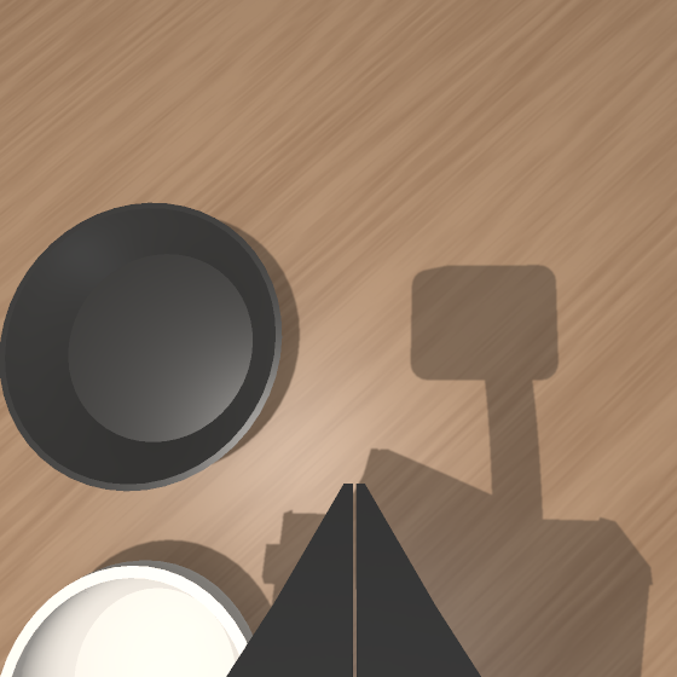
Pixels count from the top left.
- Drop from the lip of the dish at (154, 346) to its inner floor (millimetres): 16
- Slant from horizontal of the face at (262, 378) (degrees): 50
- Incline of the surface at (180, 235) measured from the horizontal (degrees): 50
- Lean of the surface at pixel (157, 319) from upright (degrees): 90
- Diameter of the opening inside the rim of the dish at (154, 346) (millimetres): 108
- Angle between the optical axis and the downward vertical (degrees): 10
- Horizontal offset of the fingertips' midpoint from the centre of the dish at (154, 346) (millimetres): 99
